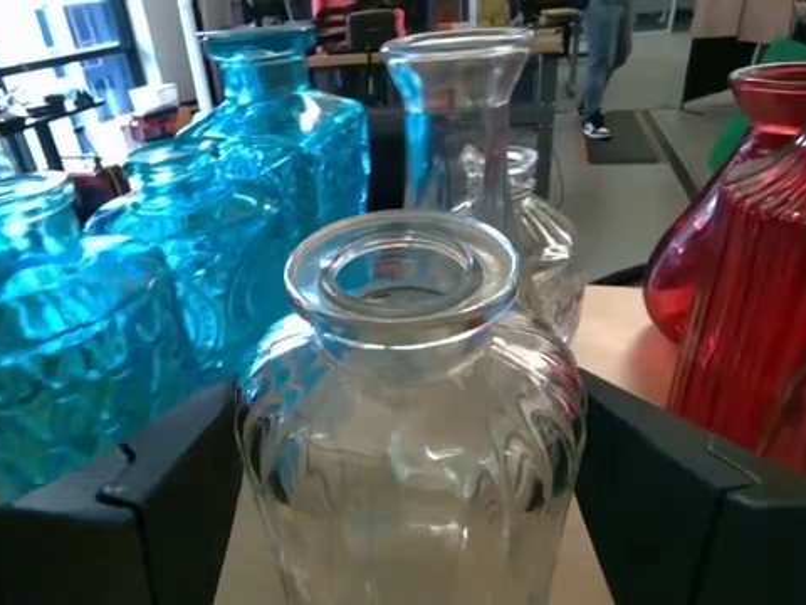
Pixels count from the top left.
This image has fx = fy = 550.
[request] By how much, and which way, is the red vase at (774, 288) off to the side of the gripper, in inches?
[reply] 4 inches to the right
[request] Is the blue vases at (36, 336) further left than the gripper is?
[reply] yes
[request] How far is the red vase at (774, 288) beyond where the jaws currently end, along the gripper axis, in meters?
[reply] 0.03 meters
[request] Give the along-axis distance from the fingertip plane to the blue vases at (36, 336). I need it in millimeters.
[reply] 16 millimeters
